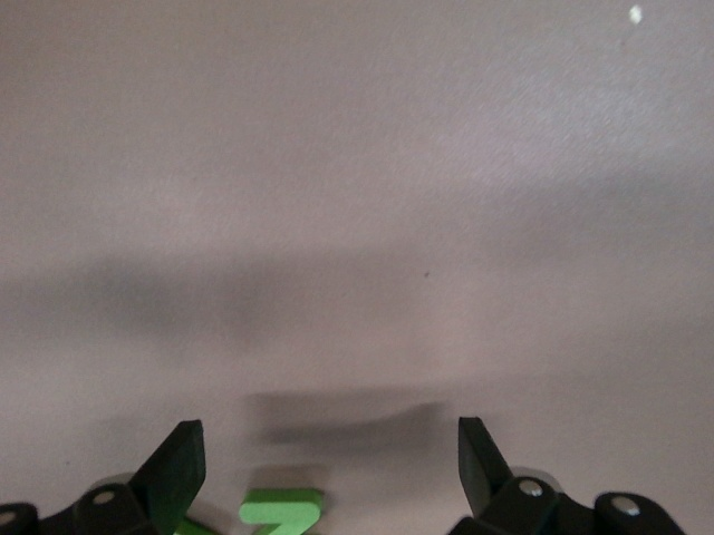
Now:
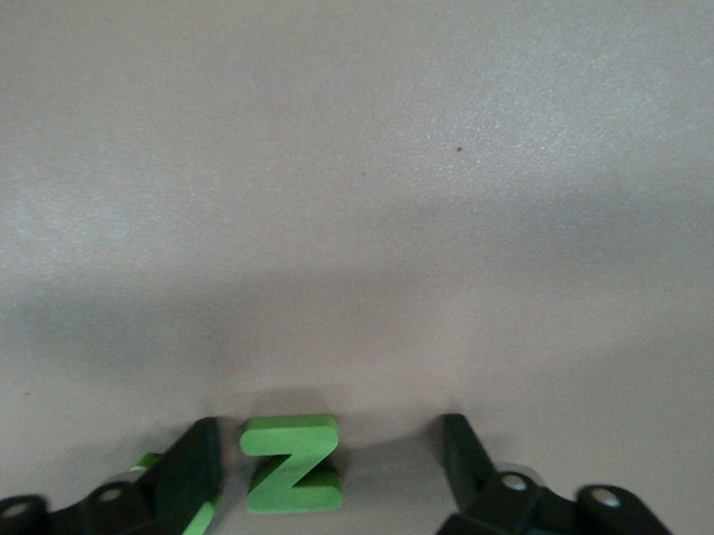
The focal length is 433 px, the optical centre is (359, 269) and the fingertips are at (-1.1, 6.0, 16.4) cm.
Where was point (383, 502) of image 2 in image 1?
out of view
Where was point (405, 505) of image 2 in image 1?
out of view
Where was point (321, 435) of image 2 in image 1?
[305, 509]
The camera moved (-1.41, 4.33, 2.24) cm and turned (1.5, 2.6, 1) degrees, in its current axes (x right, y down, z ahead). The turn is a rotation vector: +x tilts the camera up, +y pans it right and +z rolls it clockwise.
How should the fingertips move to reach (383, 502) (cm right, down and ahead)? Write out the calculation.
In image 1: out of view, so can't triangulate
Estimated depth ~ 14.9 cm
Right of the camera = (x - centre x) * depth / focal length = (383 - 359) * 14.9 / 433 = 0.8 cm
Down from the camera = (y - centre y) * depth / focal length = (502 - 269) * 14.9 / 433 = 8.0 cm
From the fingertips = (right, down, depth) - fingertips = (0.8, 8.0, 14.9) - (-1.1, 6.0, 16.4) = (1.9, 2.0, -1.5) cm
Would closing now pinch that exact spot? no
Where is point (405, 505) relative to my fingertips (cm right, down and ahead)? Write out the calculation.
In image 1: out of view, so can't triangulate
Estimated depth ~ 14.9 cm
Right of the camera = (x - centre x) * depth / focal length = (405 - 359) * 14.9 / 433 = 1.6 cm
Down from the camera = (y - centre y) * depth / focal length = (505 - 269) * 14.9 / 433 = 8.1 cm
From the fingertips = (right, down, depth) - fingertips = (1.6, 8.1, 14.9) - (-1.1, 6.0, 16.4) = (2.7, 2.1, -1.5) cm
Would closing now pinch that exact spot? no
